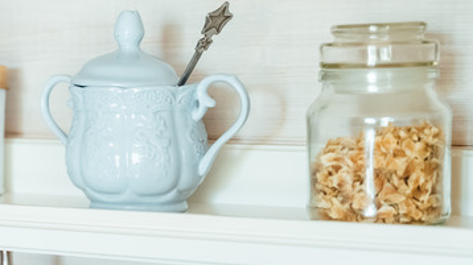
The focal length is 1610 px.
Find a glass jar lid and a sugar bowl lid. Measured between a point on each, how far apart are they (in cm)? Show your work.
Glass jar lid: pixel (378, 46), depth ≈ 86.1 cm
Sugar bowl lid: pixel (127, 61), depth ≈ 90.6 cm
Difference in the image plane ≈ 13.3 cm
Depth difference = 90.6 − 86.1 = 4.5 cm
Total distance = √(difference in the image plane² + depth difference²) = √(13.3² + 4.5²) = 14.0 cm
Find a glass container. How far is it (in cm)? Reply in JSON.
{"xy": [381, 128], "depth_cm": 85.2}
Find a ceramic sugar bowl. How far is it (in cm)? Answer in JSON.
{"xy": [139, 128], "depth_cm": 89.7}
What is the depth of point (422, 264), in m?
0.797
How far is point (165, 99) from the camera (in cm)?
89.6
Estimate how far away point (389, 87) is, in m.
0.865
